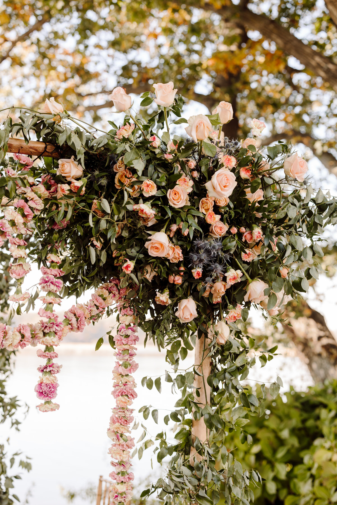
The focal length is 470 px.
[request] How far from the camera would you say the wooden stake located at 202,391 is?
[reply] about 89.6 in
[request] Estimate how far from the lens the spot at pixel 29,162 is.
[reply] about 76.1 in
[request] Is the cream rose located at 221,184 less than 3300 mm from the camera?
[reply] yes
